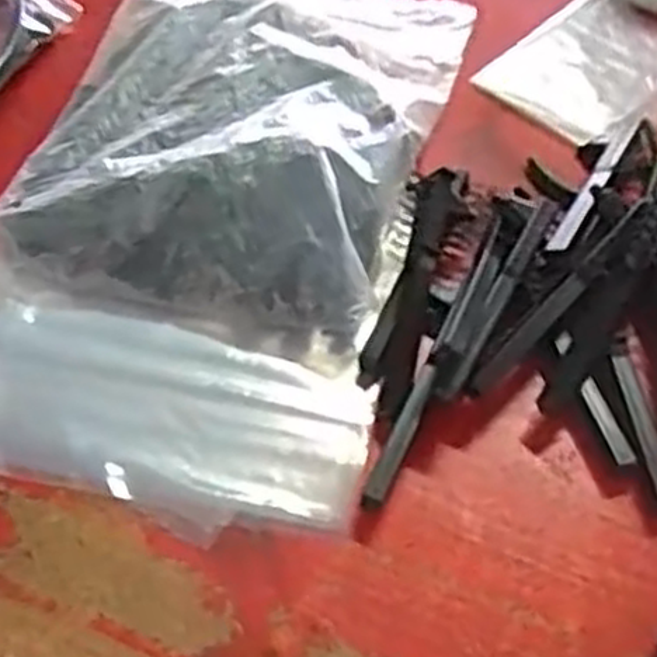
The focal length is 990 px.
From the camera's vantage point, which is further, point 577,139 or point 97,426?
point 577,139

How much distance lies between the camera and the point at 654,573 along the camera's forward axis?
0.579 meters

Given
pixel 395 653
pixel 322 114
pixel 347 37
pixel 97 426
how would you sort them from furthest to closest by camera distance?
1. pixel 347 37
2. pixel 322 114
3. pixel 97 426
4. pixel 395 653

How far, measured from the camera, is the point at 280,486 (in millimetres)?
610

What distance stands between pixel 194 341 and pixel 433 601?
0.762 feet

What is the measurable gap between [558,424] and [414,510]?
110 mm

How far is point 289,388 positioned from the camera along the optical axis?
2.140 feet

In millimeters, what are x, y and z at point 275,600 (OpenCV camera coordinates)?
(-30, 157, 560)

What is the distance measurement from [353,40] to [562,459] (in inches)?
15.50

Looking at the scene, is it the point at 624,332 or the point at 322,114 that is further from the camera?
the point at 322,114

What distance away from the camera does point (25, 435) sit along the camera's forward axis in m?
0.614

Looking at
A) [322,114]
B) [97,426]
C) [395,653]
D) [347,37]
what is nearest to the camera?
[395,653]

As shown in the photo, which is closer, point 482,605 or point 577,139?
point 482,605

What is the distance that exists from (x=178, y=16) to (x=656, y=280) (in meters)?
0.427

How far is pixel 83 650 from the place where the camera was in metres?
0.537

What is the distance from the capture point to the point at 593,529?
1.965 feet

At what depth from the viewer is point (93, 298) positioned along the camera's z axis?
677mm

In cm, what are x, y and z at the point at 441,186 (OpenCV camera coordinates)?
(7.4, -9.5, 69.1)

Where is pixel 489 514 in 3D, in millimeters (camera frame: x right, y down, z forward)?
(96, 114, 605)

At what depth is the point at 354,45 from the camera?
2.692 feet

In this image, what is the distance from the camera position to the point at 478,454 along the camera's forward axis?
2.056 ft

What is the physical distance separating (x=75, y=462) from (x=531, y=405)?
0.291m

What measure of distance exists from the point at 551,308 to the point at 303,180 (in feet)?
0.599
